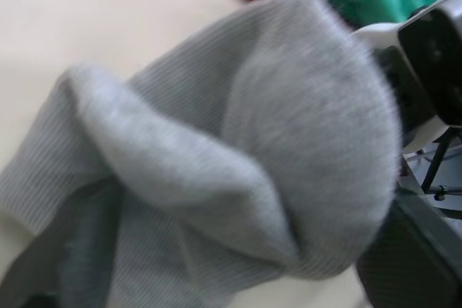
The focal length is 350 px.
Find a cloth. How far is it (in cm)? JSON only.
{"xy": [246, 144], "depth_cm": 7.8}
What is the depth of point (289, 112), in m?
0.070
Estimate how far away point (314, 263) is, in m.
0.074
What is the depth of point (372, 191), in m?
0.066
